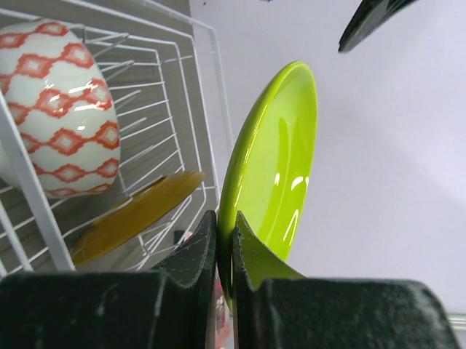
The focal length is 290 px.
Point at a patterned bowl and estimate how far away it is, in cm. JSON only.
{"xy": [54, 87], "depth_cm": 14.5}
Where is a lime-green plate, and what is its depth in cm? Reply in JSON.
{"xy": [271, 161], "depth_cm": 21.2}
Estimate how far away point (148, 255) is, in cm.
41.9
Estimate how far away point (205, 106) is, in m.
0.750
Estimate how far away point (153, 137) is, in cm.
48.1
